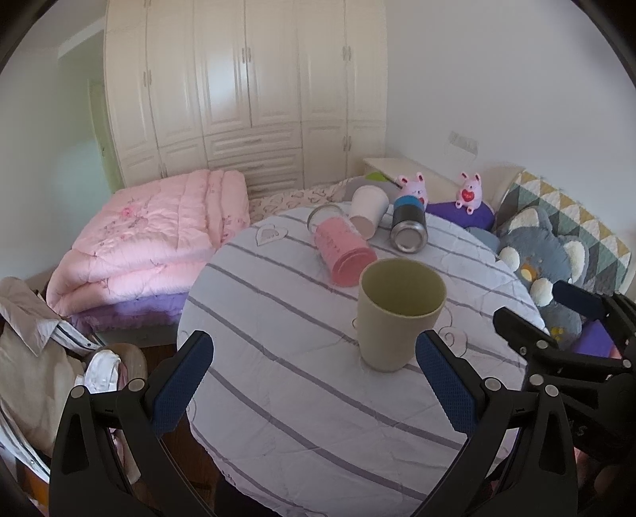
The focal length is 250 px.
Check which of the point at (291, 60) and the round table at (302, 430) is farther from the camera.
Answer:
The point at (291, 60)
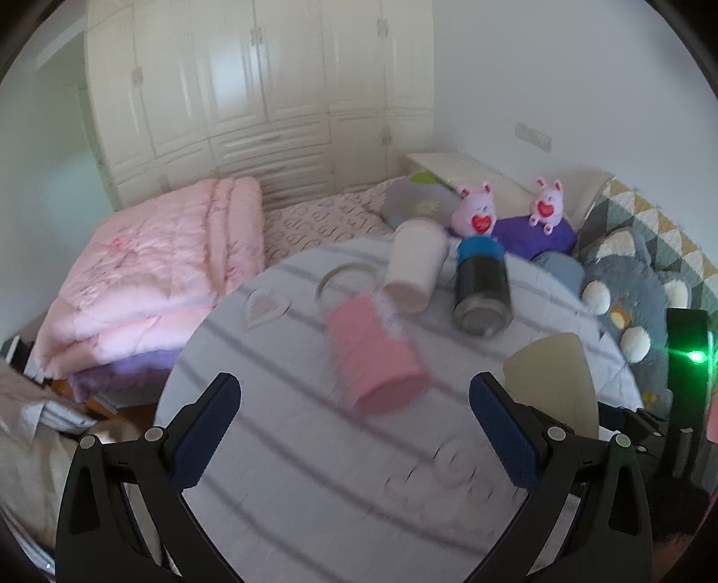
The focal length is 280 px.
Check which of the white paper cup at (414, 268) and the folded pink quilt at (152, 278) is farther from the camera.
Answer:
The folded pink quilt
